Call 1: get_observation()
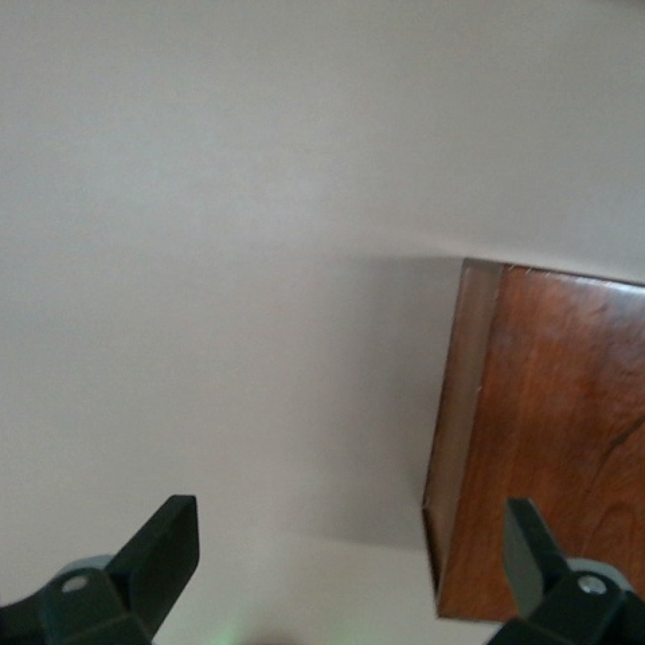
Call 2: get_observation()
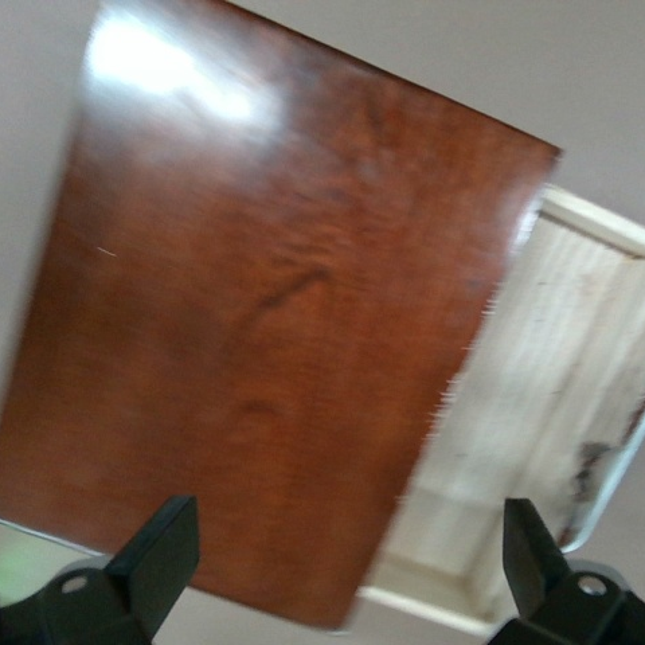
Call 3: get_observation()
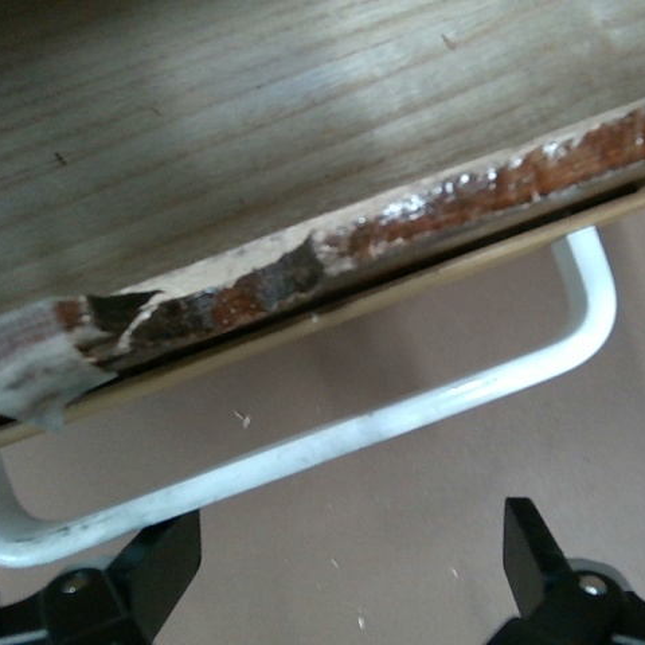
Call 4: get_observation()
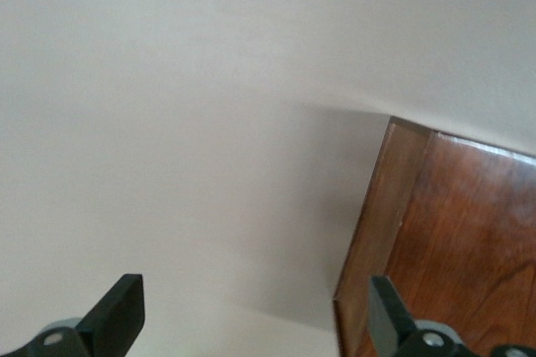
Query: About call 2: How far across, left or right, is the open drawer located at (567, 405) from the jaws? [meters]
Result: right: 0.152 m
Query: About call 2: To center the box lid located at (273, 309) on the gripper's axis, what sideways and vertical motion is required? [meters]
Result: left: 0.054 m, up: 0.060 m
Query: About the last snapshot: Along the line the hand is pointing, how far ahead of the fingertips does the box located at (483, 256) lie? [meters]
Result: 0.267 m
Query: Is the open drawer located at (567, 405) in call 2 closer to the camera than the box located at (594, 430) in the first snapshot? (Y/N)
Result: Y
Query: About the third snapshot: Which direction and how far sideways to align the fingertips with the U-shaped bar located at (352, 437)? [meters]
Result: right: 0.003 m
